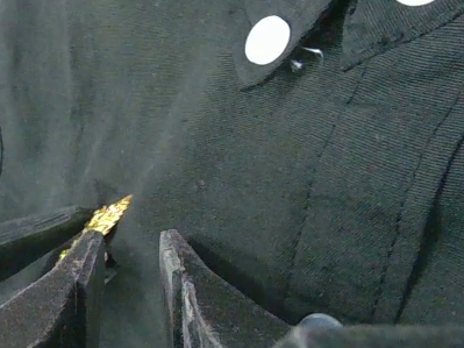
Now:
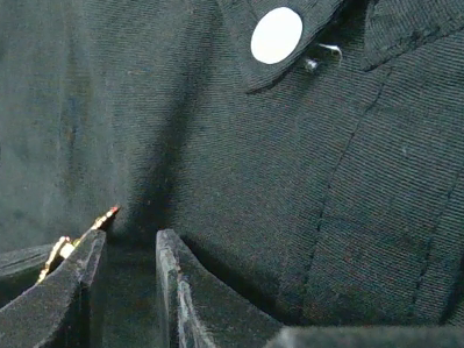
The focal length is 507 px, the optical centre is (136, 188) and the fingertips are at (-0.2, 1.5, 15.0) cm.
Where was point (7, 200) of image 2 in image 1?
[16, 196]
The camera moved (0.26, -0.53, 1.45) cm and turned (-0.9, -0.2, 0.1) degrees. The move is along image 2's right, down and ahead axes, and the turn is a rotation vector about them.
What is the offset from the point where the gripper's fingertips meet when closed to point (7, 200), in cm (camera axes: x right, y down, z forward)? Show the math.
Same point in image 1: (16, 196)
Lens distortion: small
Corrected for the turn = (16, 196) rotated by (0.9, 0.2, -0.1) degrees = (18, 188)
Disparity in y = 188 - 200 = -12 px
Pixels from centre = 188 - 188 = 0 px
Depth = (focal length × move down - pixels from centre × move ahead) / disparity = (507 × (-0.53) - 0 × 1.45) / (-12) = (-268.71 - 0) / (-12) = -268.71 / (-12) = 22.4 cm
Right of the camera = (x - centre x) × depth / focal length = (7 - 136) × 22.4 / 507 = -5.7 cm
Down from the camera = (y - centre y) × depth / focal length = (200 - 188) × 22.4 / 507 = 0.5 cm
Offset = (right, down, depth) - fingertips = (-5.7, 0.5, 22.4) - (-0.2, 1.5, 15.0) = (-5.5, -1.0, 7.4) cm
If I closed now, would that point be between the fingertips? no
